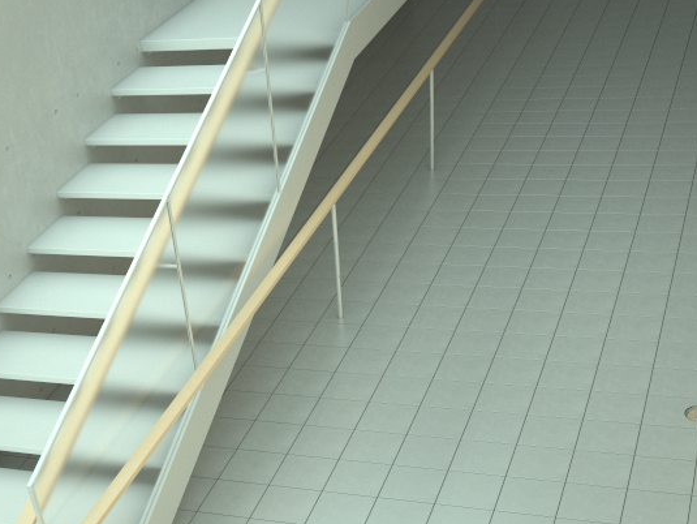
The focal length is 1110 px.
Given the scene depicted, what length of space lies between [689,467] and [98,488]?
3231 millimetres

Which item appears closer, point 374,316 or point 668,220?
point 374,316

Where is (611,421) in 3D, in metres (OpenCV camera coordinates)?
(1.53, 0.91, 6.67)

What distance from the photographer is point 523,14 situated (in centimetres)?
1443

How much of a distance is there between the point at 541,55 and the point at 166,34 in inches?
211

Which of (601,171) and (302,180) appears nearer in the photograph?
(302,180)

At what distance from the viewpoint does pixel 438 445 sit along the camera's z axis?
21.6 feet

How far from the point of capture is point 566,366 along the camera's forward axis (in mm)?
7271

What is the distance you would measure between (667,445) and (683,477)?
12.6 inches

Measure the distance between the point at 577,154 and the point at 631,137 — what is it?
0.55 meters

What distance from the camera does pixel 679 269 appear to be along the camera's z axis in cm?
835

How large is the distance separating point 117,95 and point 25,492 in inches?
132

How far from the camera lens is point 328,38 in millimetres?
7925

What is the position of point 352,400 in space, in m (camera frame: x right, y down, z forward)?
(0.04, 0.84, 7.10)

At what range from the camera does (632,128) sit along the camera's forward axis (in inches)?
428

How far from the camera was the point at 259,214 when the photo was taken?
6.87 metres

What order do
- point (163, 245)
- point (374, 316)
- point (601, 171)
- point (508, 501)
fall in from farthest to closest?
point (601, 171) > point (374, 316) > point (508, 501) > point (163, 245)

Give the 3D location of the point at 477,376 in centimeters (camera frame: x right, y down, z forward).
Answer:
(82, 70, 726)

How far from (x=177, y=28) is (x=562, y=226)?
3198 mm

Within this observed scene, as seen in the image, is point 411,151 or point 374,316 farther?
point 411,151

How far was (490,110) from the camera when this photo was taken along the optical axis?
1168 centimetres

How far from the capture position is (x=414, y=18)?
14.8m

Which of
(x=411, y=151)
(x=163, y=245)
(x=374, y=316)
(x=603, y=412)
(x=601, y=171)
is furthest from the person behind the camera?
(x=411, y=151)
